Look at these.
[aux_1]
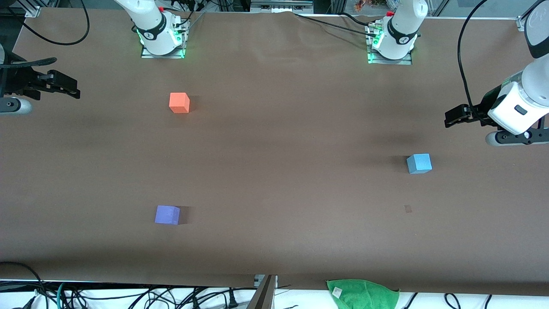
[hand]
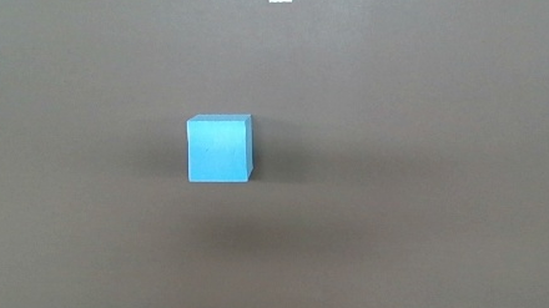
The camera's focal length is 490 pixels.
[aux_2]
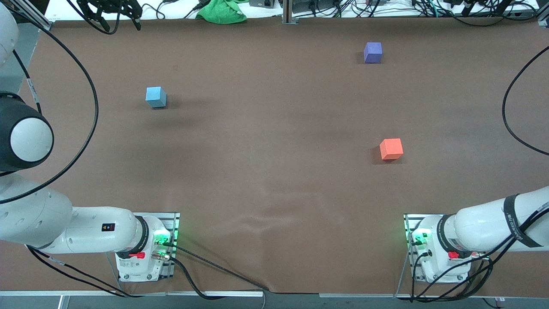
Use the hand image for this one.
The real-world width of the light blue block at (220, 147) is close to 2.6 in.
